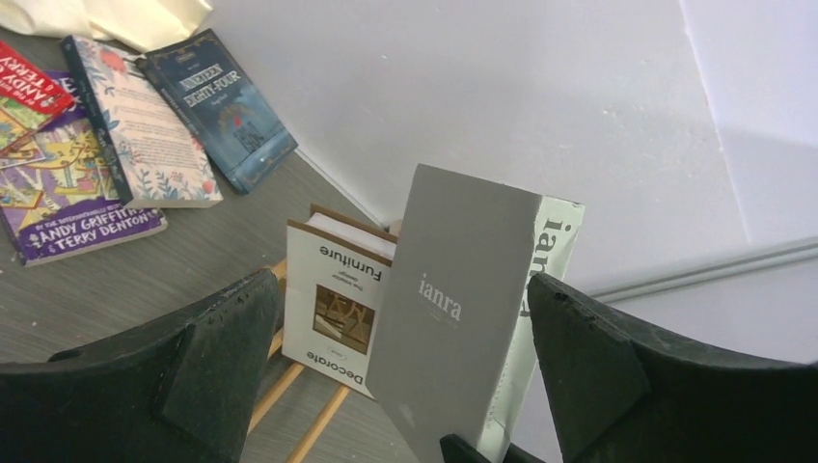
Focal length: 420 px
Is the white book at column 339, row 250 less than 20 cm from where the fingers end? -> No.
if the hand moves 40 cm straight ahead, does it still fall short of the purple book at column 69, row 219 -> No.
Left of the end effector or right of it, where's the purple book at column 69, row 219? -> left
